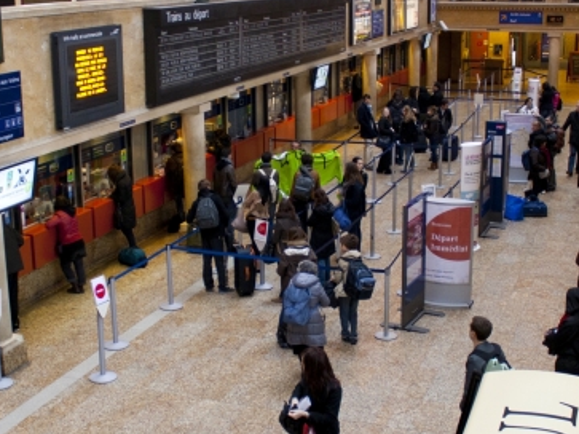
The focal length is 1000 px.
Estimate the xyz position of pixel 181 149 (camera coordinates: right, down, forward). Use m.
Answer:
(-2.08, -1.30, 19.09)

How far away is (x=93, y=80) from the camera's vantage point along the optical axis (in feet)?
44.2

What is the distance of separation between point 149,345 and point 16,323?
1.89m

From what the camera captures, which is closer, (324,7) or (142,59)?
(142,59)

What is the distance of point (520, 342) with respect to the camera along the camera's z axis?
12621mm

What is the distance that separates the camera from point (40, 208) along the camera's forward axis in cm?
1508

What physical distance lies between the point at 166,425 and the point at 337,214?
19.5ft

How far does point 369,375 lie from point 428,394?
856 mm

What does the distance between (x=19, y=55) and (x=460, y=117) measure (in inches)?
865

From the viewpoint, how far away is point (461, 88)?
3880 cm

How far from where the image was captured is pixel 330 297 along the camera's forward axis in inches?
491

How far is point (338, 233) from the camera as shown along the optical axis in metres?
15.6

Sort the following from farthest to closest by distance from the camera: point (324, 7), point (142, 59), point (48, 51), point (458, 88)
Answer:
point (458, 88), point (324, 7), point (142, 59), point (48, 51)

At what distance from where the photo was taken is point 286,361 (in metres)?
12.1

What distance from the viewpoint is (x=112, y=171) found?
1594 cm

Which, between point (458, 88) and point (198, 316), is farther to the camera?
point (458, 88)

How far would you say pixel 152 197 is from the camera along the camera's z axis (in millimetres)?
18198

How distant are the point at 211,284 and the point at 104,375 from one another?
358 cm

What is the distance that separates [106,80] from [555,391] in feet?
30.1

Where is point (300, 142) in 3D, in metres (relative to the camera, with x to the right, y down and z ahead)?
(0.26, -1.73, 23.33)

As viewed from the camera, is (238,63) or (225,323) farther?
(238,63)

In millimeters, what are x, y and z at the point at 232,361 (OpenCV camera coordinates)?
(-704, 1767, 12152)

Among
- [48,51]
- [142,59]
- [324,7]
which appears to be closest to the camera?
[48,51]
